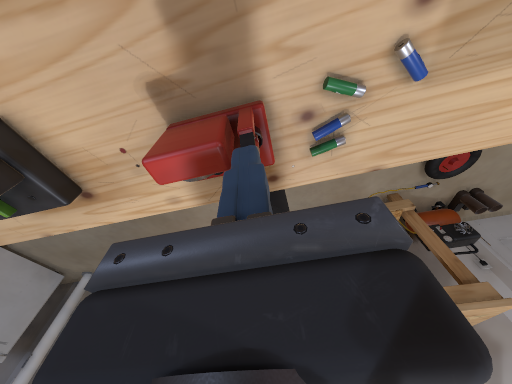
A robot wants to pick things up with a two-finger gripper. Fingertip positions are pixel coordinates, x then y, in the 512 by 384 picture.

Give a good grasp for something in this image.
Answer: [[392, 75], [426, 43]]

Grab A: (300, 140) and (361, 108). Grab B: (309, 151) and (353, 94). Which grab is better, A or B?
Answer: A

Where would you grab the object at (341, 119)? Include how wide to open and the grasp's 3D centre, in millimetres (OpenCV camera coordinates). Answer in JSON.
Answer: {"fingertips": [[298, 138], [362, 111]], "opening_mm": 88, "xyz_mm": [102, -92, 252]}

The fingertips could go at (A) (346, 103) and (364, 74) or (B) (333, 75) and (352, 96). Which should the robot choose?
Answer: A

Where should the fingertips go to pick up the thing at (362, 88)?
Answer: [[335, 102], [351, 68]]

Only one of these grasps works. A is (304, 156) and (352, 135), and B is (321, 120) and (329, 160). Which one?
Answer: A

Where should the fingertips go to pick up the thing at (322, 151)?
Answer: [[298, 155], [356, 131]]

